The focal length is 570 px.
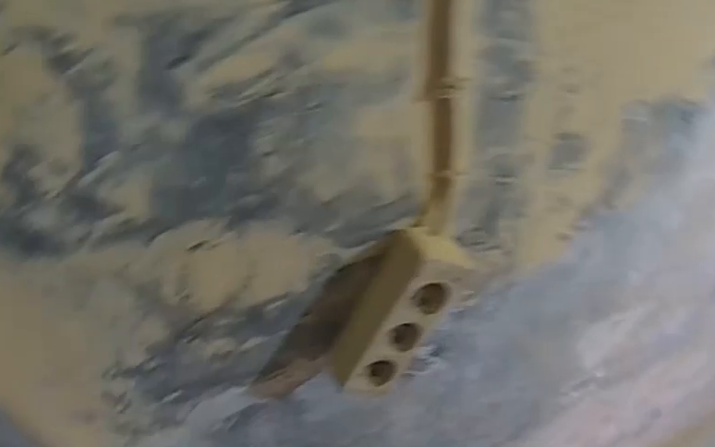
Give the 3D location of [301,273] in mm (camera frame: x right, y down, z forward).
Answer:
(-45, 40, 459)

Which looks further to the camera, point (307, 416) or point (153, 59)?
point (307, 416)

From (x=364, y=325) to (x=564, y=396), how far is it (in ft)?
2.058

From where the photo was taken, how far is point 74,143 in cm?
30.7

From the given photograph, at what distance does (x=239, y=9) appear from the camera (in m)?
0.294

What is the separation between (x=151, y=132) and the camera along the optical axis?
12.76 inches

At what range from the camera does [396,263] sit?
1.471ft

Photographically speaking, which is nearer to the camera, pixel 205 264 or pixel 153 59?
pixel 153 59

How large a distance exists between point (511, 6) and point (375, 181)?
0.524ft

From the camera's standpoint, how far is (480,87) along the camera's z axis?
38.9 centimetres

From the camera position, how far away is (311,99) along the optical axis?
0.351m

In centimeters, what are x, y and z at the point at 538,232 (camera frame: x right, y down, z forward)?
(18.0, 0.7, 54.9)

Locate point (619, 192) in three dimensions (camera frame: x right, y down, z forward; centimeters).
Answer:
(27.1, -3.7, 55.0)

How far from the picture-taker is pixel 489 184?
0.468 meters

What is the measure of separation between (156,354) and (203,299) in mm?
77

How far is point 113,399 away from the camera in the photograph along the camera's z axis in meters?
0.478

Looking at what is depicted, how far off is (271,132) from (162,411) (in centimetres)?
32.2

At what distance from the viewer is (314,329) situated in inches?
19.98

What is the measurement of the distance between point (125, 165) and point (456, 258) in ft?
0.831

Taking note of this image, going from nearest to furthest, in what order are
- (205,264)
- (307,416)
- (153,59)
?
1. (153,59)
2. (205,264)
3. (307,416)

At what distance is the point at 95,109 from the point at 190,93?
57 mm

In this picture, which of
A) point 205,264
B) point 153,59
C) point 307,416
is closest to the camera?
point 153,59

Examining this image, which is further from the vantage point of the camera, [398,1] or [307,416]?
[307,416]
